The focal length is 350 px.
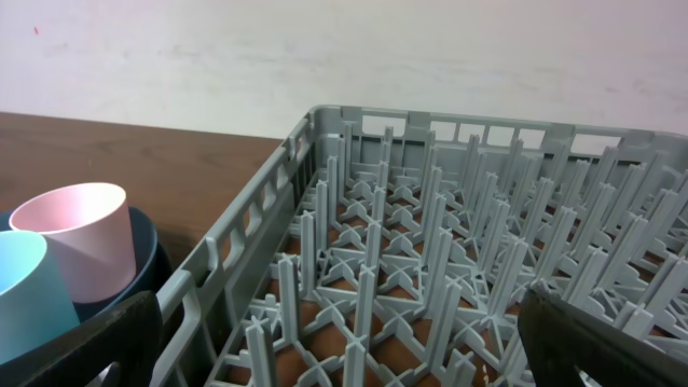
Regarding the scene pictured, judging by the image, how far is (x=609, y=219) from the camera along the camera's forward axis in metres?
0.405

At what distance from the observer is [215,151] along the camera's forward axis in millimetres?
590

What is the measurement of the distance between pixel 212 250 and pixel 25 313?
0.354 ft

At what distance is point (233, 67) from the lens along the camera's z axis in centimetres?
59.0

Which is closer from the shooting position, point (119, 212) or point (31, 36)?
point (119, 212)

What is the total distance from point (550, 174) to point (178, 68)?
616 millimetres

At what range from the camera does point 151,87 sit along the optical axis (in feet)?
2.080

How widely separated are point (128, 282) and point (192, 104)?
0.424 m

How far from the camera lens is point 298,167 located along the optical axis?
1.365 feet

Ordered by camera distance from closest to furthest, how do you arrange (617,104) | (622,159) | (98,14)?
(622,159), (617,104), (98,14)

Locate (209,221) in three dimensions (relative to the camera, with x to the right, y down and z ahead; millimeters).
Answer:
(-161, 33, 417)

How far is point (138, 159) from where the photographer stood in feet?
1.822

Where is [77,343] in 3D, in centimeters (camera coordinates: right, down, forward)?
(-5.2, 2.9, 6.7)

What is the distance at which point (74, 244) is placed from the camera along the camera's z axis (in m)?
0.248

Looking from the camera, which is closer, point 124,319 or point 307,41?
point 124,319

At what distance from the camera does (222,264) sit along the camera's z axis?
0.254 metres

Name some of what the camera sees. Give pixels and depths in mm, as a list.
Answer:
- pink cup (79, 242): 249 mm

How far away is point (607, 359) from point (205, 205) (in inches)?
17.53
